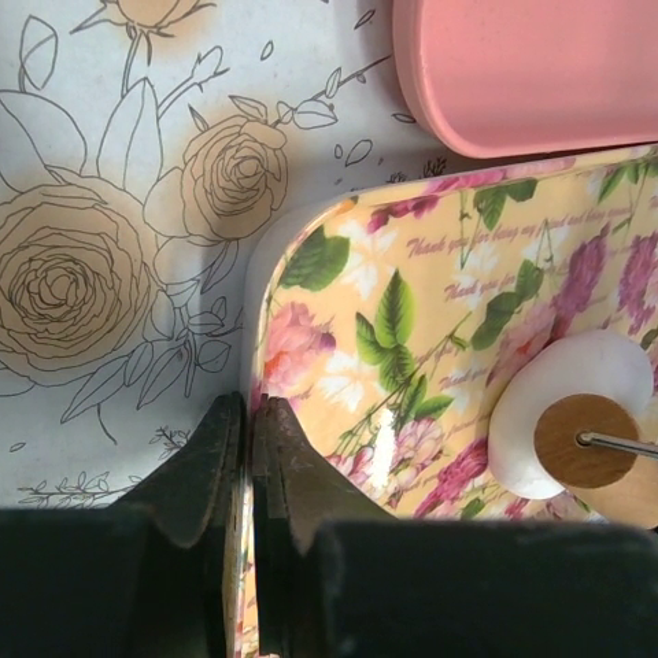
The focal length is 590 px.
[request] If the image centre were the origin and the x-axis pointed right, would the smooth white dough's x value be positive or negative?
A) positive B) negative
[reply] A
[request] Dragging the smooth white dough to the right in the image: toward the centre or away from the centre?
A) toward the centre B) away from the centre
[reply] B
